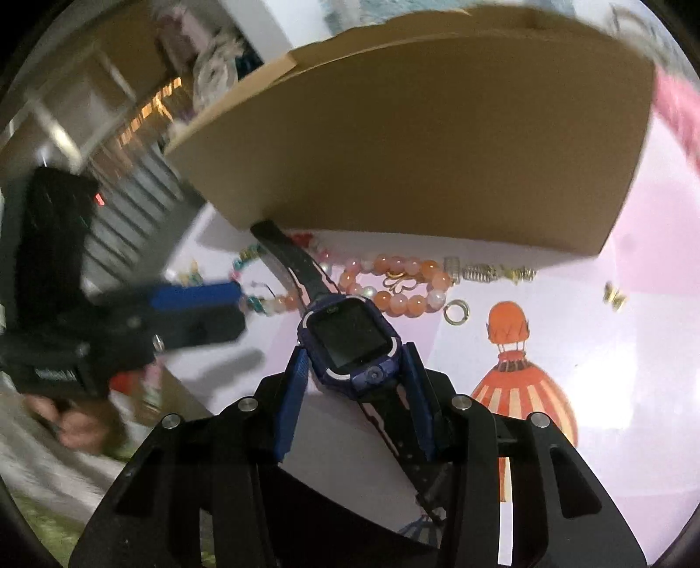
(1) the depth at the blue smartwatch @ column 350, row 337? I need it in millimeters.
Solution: 124
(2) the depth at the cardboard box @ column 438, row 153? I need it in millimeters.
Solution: 109
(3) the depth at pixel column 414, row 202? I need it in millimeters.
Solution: 144
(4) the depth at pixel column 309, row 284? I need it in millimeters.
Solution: 158
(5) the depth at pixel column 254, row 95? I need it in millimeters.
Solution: 107
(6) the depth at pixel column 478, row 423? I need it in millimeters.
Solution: 63
